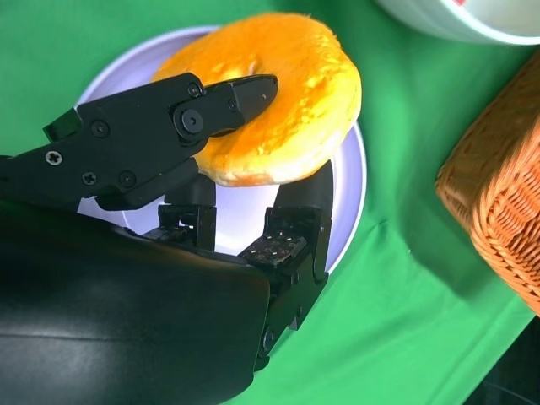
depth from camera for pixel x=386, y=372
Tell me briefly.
Maybe 321 mm.
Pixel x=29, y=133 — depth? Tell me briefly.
I'd say 183 mm.
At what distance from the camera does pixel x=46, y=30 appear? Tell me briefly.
174 mm.
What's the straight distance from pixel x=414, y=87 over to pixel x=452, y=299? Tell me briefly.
My estimate is 212 mm.
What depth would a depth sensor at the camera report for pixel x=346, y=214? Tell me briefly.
Close to 239 mm.
